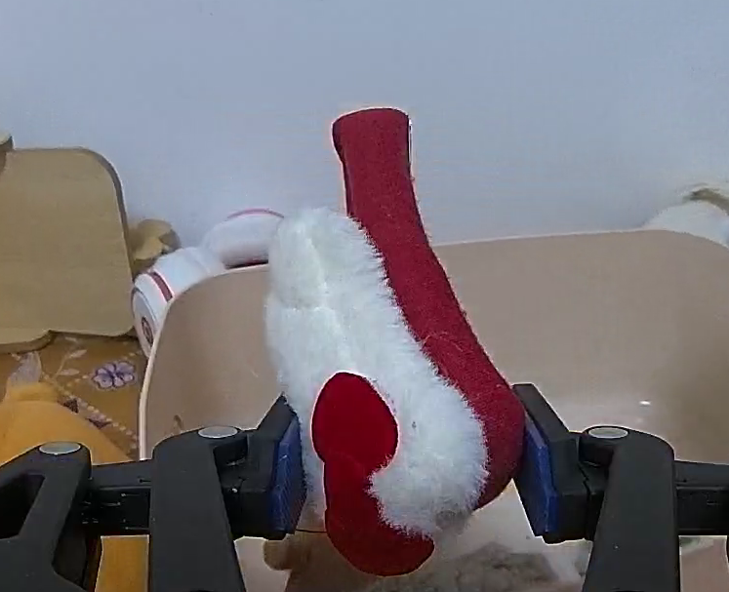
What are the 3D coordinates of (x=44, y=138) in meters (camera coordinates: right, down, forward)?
(-0.227, -0.106, 0.472)

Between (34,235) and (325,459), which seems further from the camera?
(34,235)

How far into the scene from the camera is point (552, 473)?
0.109m

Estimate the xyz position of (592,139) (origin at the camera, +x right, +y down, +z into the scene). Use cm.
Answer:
(17.1, -11.6, 52.1)

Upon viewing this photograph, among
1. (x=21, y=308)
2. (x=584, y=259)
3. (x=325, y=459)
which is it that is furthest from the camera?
(x=21, y=308)

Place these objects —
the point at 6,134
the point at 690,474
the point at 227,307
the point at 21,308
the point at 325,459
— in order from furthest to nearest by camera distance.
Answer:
1. the point at 21,308
2. the point at 6,134
3. the point at 227,307
4. the point at 325,459
5. the point at 690,474

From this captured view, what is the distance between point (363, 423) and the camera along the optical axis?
4.56 inches

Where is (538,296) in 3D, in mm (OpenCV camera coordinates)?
(92, 1, 382)

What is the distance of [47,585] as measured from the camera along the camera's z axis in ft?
0.217

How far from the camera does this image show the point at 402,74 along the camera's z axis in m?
0.482

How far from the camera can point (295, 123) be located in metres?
0.490

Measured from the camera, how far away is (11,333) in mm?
482

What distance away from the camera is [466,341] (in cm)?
12.8

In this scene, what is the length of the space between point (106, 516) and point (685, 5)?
528mm

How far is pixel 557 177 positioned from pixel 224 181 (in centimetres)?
24.6

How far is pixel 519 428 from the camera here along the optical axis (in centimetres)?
12.1

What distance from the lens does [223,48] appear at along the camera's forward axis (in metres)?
0.458

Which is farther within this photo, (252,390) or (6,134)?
(6,134)

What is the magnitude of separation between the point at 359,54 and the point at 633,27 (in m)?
0.203

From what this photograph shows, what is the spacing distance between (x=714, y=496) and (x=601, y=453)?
2.0cm

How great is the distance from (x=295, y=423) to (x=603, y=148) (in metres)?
0.465

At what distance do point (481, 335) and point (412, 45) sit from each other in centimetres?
21.1

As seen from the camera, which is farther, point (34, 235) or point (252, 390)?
point (34, 235)
